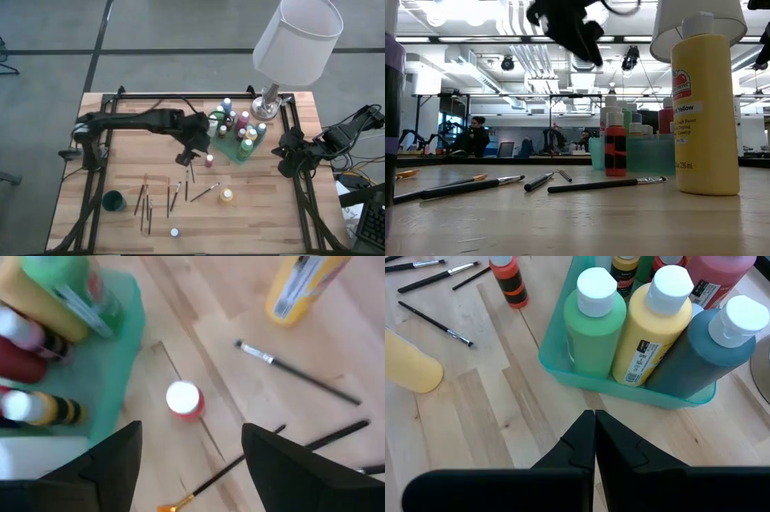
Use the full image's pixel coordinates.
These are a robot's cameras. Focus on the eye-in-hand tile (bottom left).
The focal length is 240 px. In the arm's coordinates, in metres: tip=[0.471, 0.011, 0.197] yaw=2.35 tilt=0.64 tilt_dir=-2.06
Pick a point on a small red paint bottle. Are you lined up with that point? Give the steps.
Small red paint bottle: pixel (184, 399)
Spot straight below the gripper: (213, 444)
Offset right in the picture ≈ -0.016 m
Offset up in the picture ≈ 0.032 m
Picture right, in the arm's axes = (cos(yaw), sin(yaw)) = (cos(2.35), sin(2.35)) = (-0.703, 0.711)
Picture up, in the arm's axes = (-sin(yaw), cos(yaw)) = (-0.711, -0.703)
Move = offset right × picture right + offset up × picture up = -0.016 × (-0.703, 0.711) + 0.032 × (-0.711, -0.703) = (-0.012, -0.034) m
Goal = tip + move = (0.471, 0.011) + (-0.012, -0.034) = (0.459, -0.023) m
Distance to move = √((-0.012)² + (-0.034)²) = 0.036 m
Lined up (within 0.02 m)? 0.036 ≥ 0.02, so no
